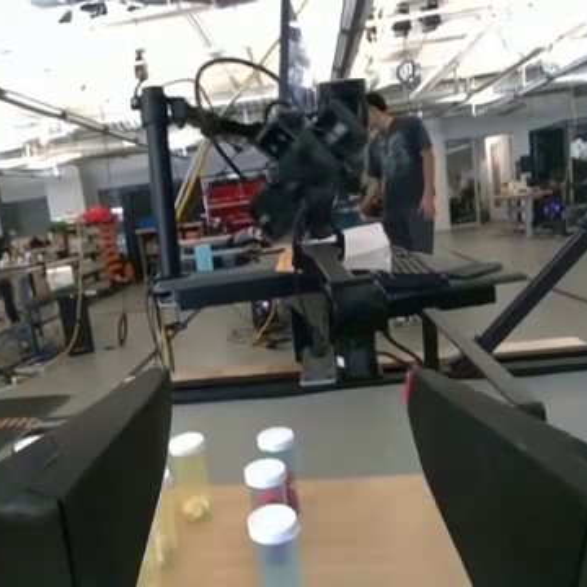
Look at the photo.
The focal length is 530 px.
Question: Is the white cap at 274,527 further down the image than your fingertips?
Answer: Yes.

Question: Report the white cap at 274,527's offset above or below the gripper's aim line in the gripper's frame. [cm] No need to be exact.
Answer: For the arm to point straight at the white cap at 274,527, its up/down shift in the gripper's frame is 14 centimeters down.

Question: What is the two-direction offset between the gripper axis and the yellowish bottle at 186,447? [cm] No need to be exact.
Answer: The alignment correction needed for the yellowish bottle at 186,447 in the gripper frame is 5 centimeters left and 17 centimeters down.

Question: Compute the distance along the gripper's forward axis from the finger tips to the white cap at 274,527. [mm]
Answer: Along the tool axis, the white cap at 274,527 sits beyond the tool tip by 106 millimeters.

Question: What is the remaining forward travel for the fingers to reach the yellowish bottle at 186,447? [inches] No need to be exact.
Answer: Measured along the approach axis, the fingertips are short of the yellowish bottle at 186,447 by 8 inches.

